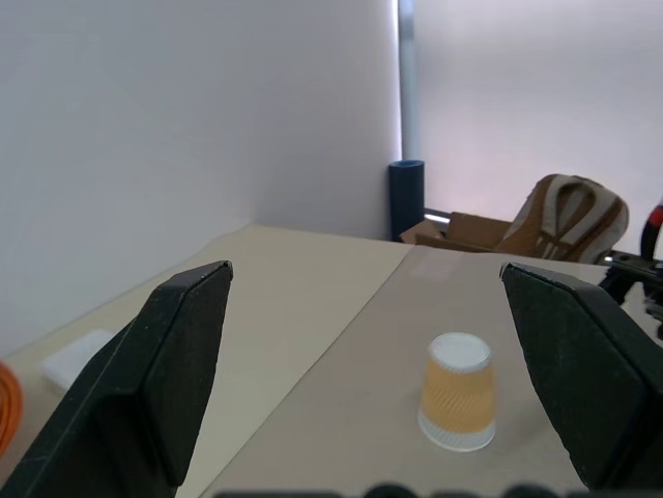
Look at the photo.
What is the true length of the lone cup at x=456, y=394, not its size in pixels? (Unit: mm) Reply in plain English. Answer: The estimate for the length of the lone cup at x=456, y=394 is 102 mm.
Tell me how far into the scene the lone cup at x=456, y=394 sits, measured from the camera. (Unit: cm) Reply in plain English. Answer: The distance from the camera to the lone cup at x=456, y=394 is 35.3 cm.
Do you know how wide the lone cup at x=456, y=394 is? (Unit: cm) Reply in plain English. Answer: To fit around the lone cup at x=456, y=394, the fingers should spread 6.3 cm.
